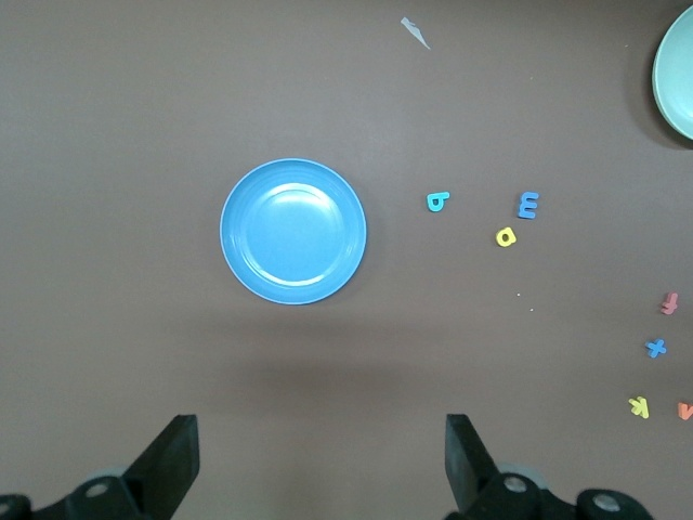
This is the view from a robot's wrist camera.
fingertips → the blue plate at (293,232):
44.0 centimetres
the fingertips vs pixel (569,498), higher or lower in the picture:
higher
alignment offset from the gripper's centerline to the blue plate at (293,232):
left: 6.8 centimetres and up: 7.0 centimetres
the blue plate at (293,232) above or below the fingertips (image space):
above
